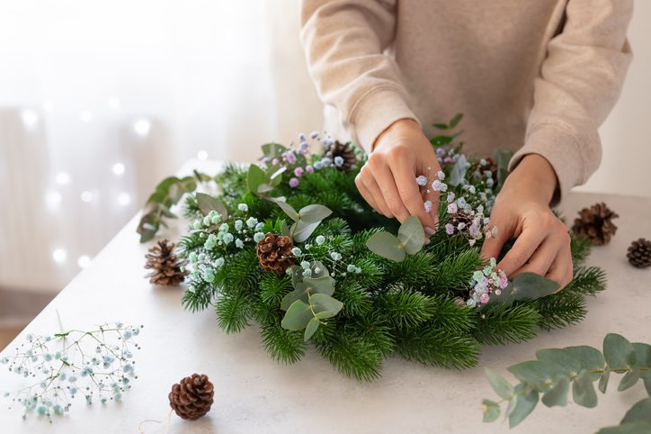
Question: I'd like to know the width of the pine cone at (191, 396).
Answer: 1.7 in

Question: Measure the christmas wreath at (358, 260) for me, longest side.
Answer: 18.5 in

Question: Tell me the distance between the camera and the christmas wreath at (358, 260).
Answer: 41.5 in

